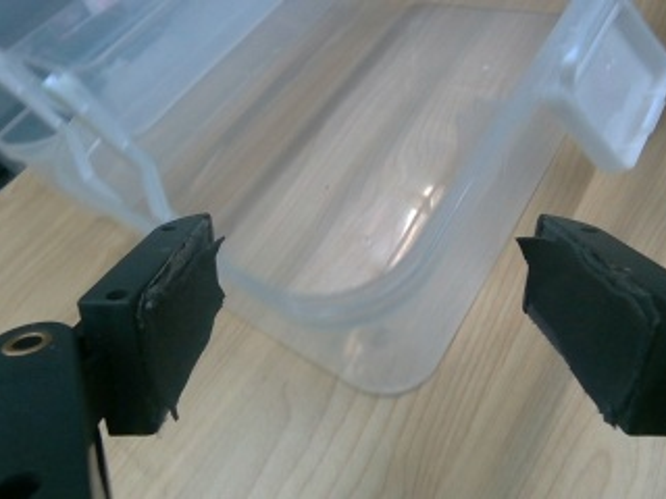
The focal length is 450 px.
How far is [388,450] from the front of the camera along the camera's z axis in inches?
7.67

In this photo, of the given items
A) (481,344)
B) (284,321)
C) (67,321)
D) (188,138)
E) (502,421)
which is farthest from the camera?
(188,138)

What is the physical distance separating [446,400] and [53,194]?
346mm

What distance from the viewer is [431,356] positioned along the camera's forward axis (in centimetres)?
21.2

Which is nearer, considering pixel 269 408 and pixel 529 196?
pixel 269 408

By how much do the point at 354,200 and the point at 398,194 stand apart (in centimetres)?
2.7

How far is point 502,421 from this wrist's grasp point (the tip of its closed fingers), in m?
0.12

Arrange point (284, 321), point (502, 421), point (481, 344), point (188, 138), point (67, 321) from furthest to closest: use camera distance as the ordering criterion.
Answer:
point (188, 138) → point (67, 321) → point (284, 321) → point (481, 344) → point (502, 421)

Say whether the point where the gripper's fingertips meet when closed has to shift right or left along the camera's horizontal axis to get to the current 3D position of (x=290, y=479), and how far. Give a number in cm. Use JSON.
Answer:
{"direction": "left", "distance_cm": 3.0}

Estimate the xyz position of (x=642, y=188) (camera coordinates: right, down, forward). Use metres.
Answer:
(0.162, -0.032, 0.232)

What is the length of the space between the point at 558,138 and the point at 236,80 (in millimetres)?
261

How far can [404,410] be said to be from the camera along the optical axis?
202 mm

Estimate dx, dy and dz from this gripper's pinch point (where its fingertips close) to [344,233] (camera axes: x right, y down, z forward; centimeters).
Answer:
(-0.5, -1.1, 15.5)

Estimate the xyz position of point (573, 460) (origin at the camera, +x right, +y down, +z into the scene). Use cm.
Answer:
(9.4, 8.3, 17.4)

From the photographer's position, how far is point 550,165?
25.5cm

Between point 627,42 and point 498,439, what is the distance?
17.6cm

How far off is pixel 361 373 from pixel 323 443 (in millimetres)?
36

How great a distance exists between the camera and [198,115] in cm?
37.3

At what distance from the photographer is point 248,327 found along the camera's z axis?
248 millimetres

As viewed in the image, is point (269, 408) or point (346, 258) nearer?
point (269, 408)

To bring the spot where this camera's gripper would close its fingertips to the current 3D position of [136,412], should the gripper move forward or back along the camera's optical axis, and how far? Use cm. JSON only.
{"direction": "back", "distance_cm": 3.9}

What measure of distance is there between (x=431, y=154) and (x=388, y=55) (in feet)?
0.39

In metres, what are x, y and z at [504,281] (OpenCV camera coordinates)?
(0.086, 0.016, 0.224)

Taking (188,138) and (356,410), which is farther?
(188,138)

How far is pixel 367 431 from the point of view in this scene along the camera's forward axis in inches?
7.92

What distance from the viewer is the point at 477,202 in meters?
0.25

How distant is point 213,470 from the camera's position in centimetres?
21.0
